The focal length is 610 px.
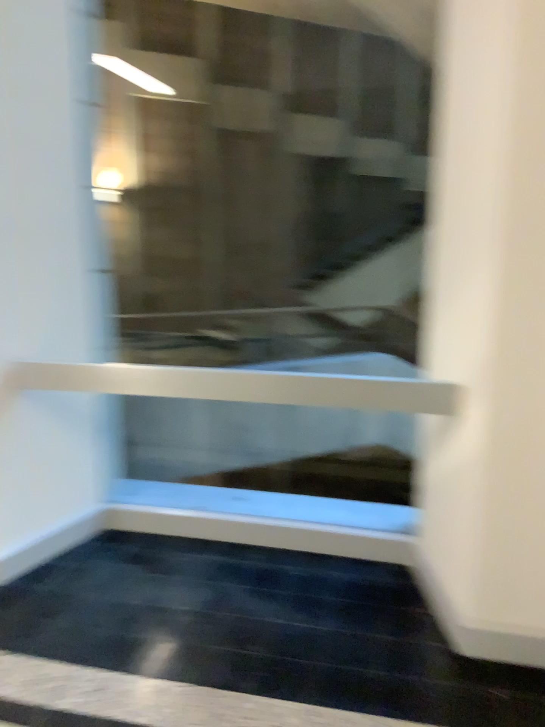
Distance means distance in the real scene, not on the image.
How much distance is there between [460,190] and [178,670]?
1.95 meters

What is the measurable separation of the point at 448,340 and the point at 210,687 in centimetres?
148

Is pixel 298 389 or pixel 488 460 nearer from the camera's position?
pixel 488 460

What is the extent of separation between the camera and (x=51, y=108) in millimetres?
2654

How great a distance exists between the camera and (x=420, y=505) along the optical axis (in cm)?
298

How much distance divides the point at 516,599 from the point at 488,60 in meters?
1.82

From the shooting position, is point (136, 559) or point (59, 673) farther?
point (136, 559)

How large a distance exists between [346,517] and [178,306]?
2.26 metres

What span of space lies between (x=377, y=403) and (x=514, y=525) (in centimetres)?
64

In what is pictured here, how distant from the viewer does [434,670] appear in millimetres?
2113

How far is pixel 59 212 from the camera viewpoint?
277 cm

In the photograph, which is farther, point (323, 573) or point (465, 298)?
point (323, 573)

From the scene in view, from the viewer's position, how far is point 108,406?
11.4 ft

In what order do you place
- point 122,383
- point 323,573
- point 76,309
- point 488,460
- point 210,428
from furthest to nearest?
point 210,428, point 76,309, point 323,573, point 122,383, point 488,460

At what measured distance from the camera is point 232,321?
4.73 metres

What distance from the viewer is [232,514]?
3.00 m

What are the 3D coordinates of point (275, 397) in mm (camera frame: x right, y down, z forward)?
(7, 146, 2439)

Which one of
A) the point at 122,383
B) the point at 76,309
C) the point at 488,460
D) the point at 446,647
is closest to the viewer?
the point at 488,460

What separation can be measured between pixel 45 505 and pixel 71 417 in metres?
0.42

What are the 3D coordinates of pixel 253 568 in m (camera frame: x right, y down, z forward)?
(-0.10, 0.94, 2.75)

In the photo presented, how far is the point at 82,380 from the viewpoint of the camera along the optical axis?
8.42ft

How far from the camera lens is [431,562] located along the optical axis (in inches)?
94.6

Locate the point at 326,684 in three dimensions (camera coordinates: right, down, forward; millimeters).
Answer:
(177, 1084, 2035)
